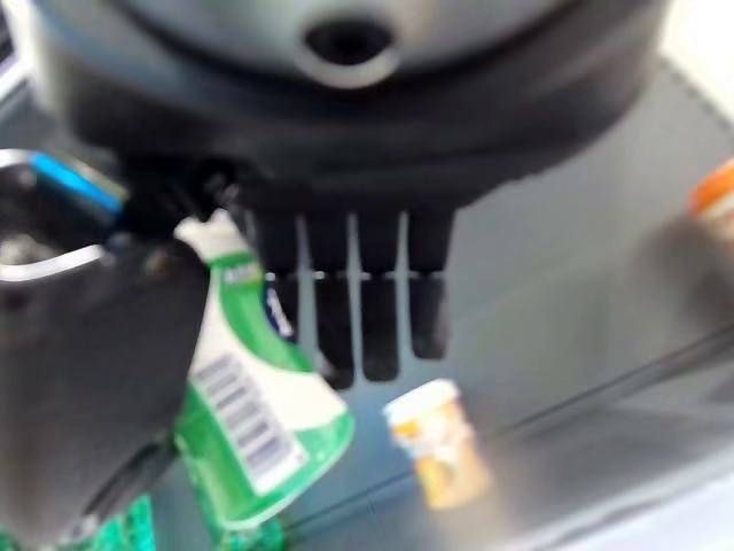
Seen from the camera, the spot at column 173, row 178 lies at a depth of 6.8 cm.
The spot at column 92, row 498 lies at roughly 7.7 cm from the camera.
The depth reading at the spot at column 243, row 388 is 8.6 cm.
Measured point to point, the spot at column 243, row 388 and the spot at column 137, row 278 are 3.7 cm apart.
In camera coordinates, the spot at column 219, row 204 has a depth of 7.7 cm.
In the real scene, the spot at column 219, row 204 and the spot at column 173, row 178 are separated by 1.1 cm, point to point.
